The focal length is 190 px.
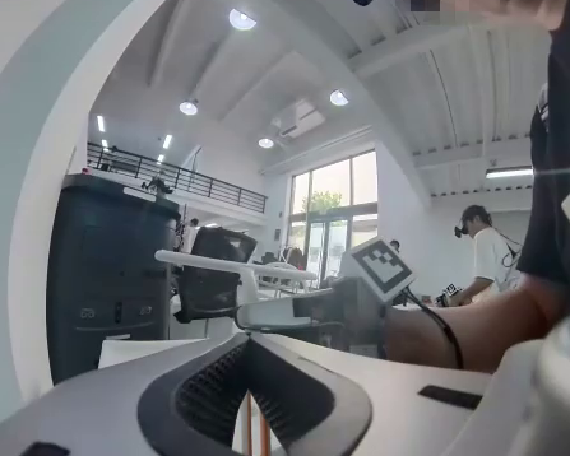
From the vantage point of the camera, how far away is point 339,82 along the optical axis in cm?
146.6

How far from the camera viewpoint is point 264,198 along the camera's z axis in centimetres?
728.7

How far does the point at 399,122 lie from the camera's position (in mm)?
2075

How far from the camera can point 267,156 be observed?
23.207ft

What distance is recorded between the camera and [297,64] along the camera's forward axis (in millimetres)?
3683

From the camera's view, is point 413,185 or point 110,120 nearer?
point 413,185

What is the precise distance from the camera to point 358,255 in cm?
19.5

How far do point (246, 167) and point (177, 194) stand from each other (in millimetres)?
2733

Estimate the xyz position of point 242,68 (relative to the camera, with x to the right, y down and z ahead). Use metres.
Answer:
(-0.858, -3.973, 3.905)

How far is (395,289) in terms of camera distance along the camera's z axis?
6.87 inches

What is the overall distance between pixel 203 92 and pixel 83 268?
6024 millimetres

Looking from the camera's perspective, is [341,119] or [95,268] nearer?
[95,268]

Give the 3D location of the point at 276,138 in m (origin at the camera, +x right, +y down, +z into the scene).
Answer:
(-0.224, -2.977, 6.094)

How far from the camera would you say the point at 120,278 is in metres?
0.526

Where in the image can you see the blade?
(260, 447)

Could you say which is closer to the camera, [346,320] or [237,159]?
[346,320]

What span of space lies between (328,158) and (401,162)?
3740 millimetres

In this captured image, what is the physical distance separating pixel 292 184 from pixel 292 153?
1.126 m
